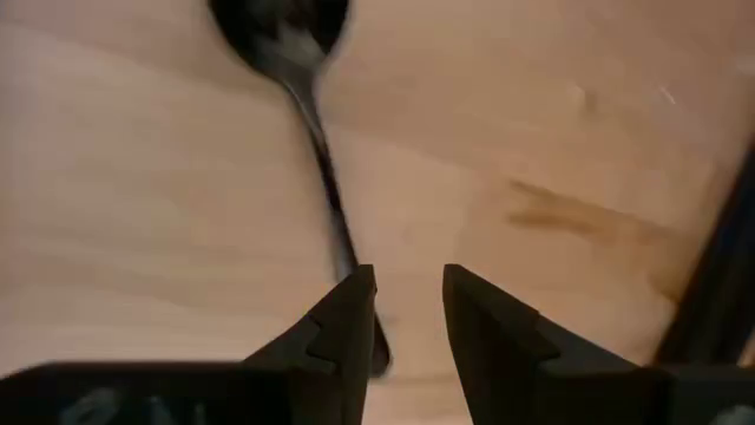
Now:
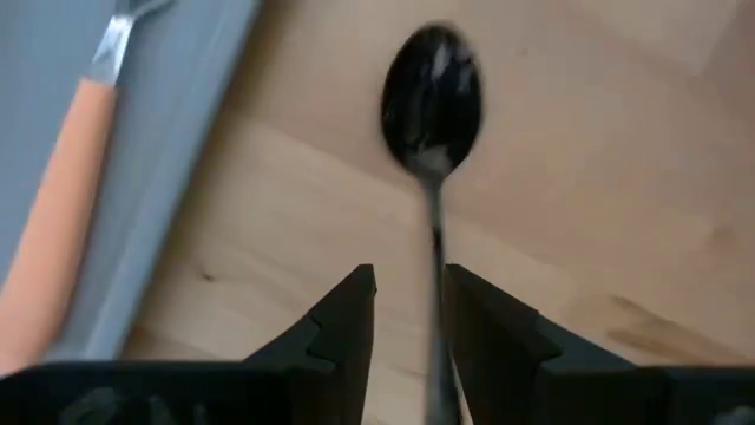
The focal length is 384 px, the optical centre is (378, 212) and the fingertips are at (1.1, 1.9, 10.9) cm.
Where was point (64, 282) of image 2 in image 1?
out of view
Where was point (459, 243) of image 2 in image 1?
[345, 153]
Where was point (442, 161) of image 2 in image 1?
[309, 50]
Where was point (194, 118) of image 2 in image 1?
out of view
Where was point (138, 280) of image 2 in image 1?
out of view
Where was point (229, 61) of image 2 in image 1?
out of view
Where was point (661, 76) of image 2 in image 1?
out of view
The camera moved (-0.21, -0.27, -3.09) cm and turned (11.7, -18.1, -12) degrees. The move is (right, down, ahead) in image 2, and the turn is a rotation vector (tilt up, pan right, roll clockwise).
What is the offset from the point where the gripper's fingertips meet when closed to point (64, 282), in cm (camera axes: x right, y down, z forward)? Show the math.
In image 1: out of view, so can't triangulate
Depth by eye ≈ 14.0 cm
Right of the camera ≈ -11.6 cm
Down from the camera ≈ 2.6 cm
Offset = (right, down, depth) - fingertips = (-11.6, 2.6, 14.0) - (1.1, 1.9, 10.9) = (-12.7, 0.7, 3.1) cm
Would closing now pinch that exact spot? no
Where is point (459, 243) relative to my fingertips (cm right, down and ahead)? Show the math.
In image 1: (345, 153)
Lens distortion: small
With the camera's turn undone = (345, 153) rotated by (-11.7, 18.1, 12) degrees = (472, 239)
Disparity in x = 472 - 459 = 13 px
Pixels from centre = 472 - 378 = 94 px
Depth = (focal length · move right - pixels from centre · move ahead) / disparity = (384 · (-0.21) - 94 · (-3.09)) / 13 = (-80.64 - (-290.46)) / 13 = 209.82 / 13 = 16.1 cm
Right of the camera = (x - centre x) · depth / focal length = (459 - 378) · 16.1 / 384 = 3.4 cm
Down from the camera = (y - centre y) · depth / focal length = (243 - 212) · 16.1 / 384 = 1.3 cm
Offset = (right, down, depth) - fingertips = (3.4, 1.3, 16.1) - (1.1, 1.9, 10.9) = (2.3, -0.6, 5.2) cm
Would closing now pinch that exact spot? no
